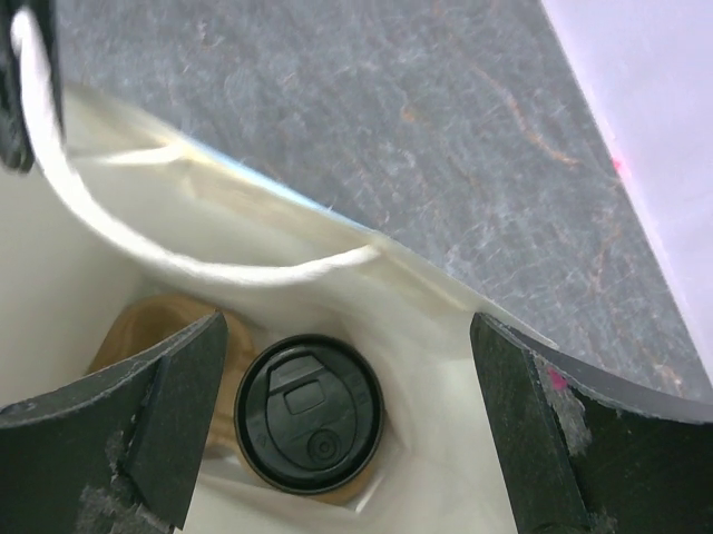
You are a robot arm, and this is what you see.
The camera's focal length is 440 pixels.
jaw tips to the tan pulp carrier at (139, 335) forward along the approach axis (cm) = 8.8
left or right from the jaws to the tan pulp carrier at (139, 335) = left
